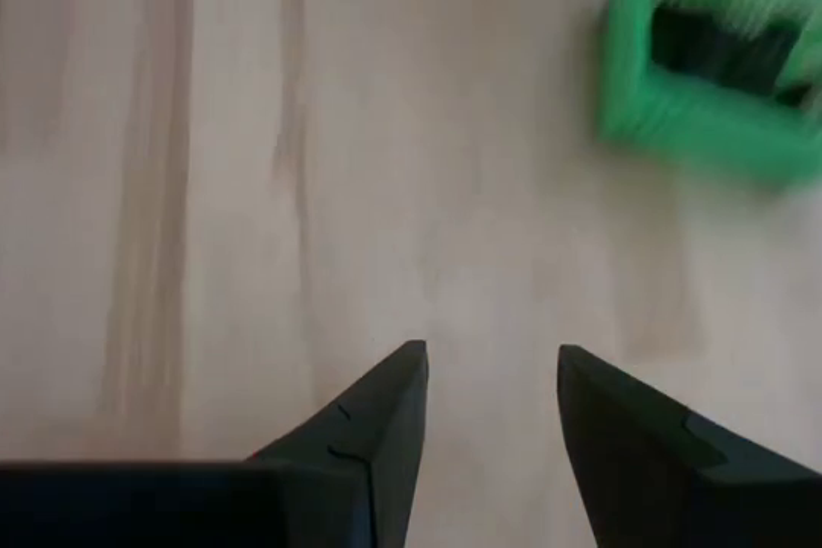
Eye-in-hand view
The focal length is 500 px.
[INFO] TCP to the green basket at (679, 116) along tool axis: 140 millimetres
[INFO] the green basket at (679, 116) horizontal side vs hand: right
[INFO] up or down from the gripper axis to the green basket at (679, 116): up
